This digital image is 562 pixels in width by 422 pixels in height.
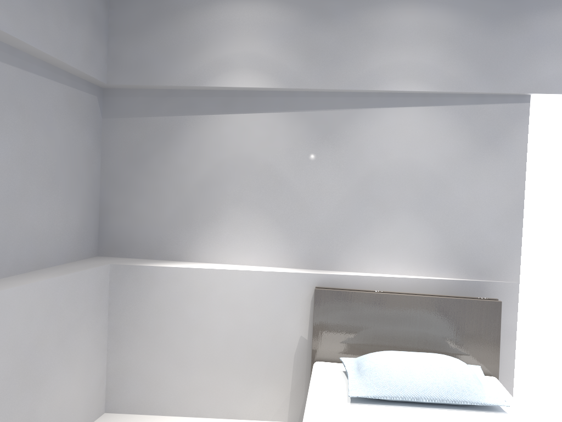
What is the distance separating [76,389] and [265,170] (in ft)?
5.38

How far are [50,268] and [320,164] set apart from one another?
5.42ft

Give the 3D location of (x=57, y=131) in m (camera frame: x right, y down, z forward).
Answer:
(-1.24, -0.44, 2.70)

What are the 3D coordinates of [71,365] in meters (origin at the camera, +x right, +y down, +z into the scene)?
(-1.11, 0.81, 2.57)

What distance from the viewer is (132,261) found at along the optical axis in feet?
9.94

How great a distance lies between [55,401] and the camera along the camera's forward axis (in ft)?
8.04

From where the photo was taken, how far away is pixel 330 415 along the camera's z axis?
6.79ft

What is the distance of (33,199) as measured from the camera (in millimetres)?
2519

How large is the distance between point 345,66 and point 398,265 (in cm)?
124

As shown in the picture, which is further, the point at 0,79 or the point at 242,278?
the point at 242,278

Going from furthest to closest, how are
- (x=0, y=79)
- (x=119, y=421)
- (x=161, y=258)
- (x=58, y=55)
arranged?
(x=161, y=258), (x=119, y=421), (x=58, y=55), (x=0, y=79)

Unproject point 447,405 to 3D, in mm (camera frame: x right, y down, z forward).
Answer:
(759, 889, 2224)

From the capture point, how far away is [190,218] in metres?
3.12

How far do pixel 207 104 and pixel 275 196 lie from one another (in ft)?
2.40

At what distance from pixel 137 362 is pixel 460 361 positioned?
1827 mm

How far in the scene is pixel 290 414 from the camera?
2911mm

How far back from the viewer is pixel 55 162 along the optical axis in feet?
8.82

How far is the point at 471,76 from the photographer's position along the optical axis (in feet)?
9.30

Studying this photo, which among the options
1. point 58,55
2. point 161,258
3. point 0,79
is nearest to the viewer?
point 0,79

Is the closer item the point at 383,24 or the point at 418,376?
the point at 418,376

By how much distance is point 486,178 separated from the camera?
113 inches

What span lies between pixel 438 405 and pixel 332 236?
3.76 feet

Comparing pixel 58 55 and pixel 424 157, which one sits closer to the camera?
pixel 58 55
